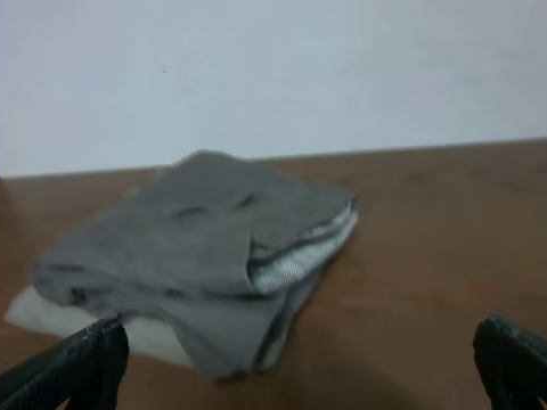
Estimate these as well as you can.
- proximity winner the white wall at (300, 68) vs point (539, 279): point (539, 279)
- point (366, 65) range from camera (inches): 22
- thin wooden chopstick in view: no
- estimated depth of point (22, 335) (inches): 15
